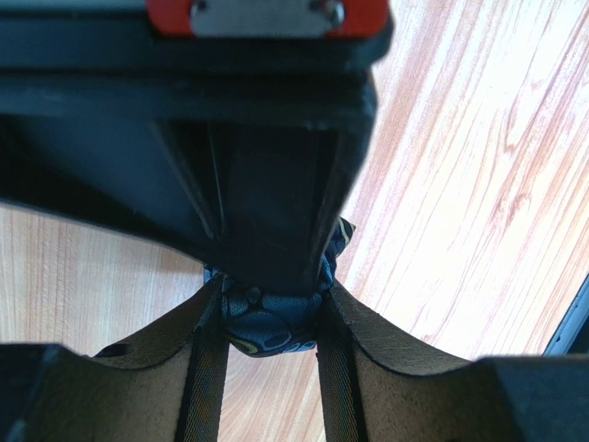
Tell which is farther away: pixel (356, 416) or pixel (140, 252). Answer in a sentence. Answer: For pixel (356, 416) versus pixel (140, 252), the deeper object is pixel (140, 252).
Guess how far pixel (53, 231) is from the lens. Roughly is fine. Answer in a sentence. Answer: From where the picture was taken, pixel (53, 231) is about 0.13 m away.
If I'm looking through this camera, how far away is pixel (67, 364)? Roughly is fine. Answer in a sentence. Answer: The scene depth at pixel (67, 364) is 0.04 m.
Estimate depth: pixel (339, 356). Roughly is fine. Answer in a sentence. Answer: The depth of pixel (339, 356) is 0.09 m.
Please determine how far apart pixel (339, 356) and pixel (134, 144) are. Roughly is fine. Answer in a sentence. Answer: The actual distance between pixel (339, 356) and pixel (134, 144) is close to 0.06 m.
